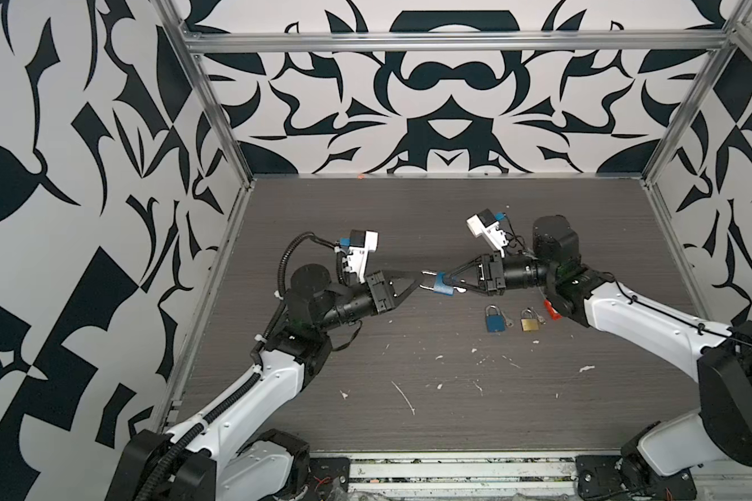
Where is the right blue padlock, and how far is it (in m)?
(495, 324), 0.957 m
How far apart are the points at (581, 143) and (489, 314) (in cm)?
58.0
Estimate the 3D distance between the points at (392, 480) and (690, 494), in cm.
52.0
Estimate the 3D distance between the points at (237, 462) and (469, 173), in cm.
94.1
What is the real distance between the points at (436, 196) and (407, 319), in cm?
40.5
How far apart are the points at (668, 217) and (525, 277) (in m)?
0.743
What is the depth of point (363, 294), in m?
0.685
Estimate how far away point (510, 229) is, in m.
0.742
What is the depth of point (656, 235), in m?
1.149
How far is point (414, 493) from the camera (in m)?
0.747
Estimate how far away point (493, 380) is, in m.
0.879
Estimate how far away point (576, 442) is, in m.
0.804
